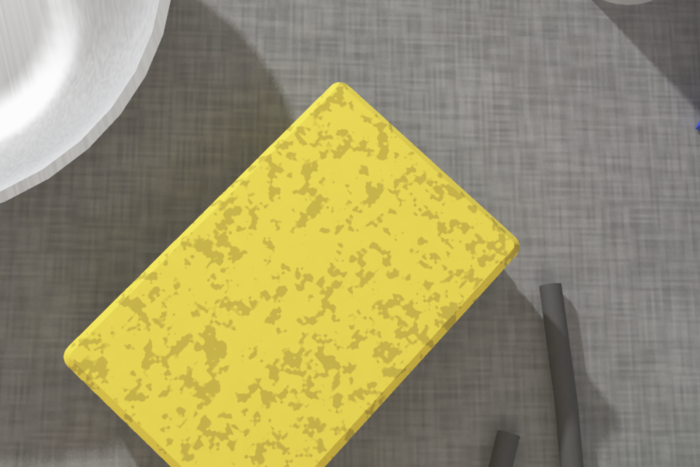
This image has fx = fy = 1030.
What's the distance from my viewpoint to the sponge seen at column 294, row 297, in mm?
About 273mm.
Compute the depth of point column 681, row 266 in camera coordinates. I need it in mm.
About 315mm.
So is point column 246, row 35 further from the camera than 100mm, would you say?
Yep.
How far away does point column 169, row 144 sit from the point where this was shot, in mm?
About 310mm.
Work out how far point column 246, row 35 is from the sponge seen at column 294, row 297. I need it in mm.
About 93mm.
